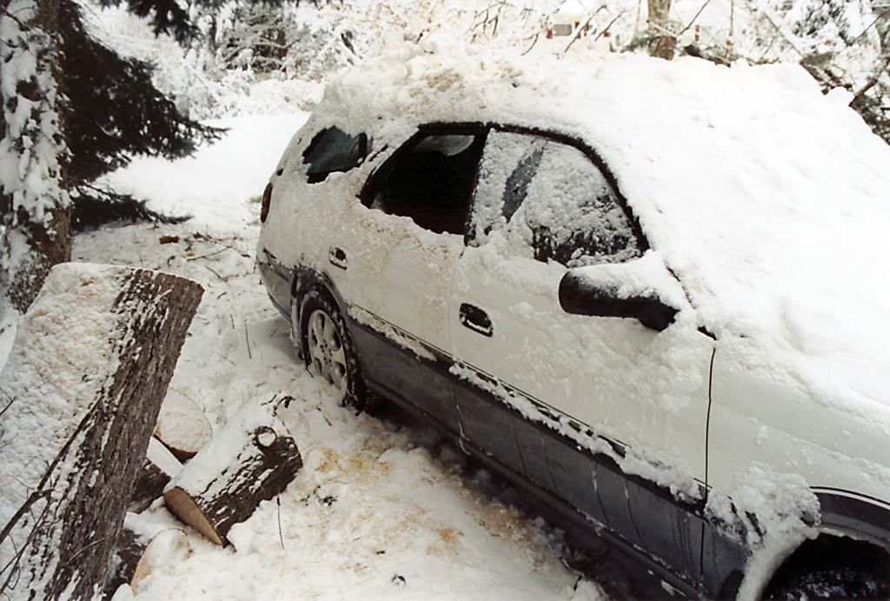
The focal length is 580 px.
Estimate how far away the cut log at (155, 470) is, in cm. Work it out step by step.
Opposite edges: (160, 441), (134, 513)
Real size ≈ 34.6 cm
Size in the image = √((160 − 134)² + (513 − 441)²) = 77 px
Distance = focal length × real size / size in the image = 580 × 34.6 / 77 = 260.6 cm
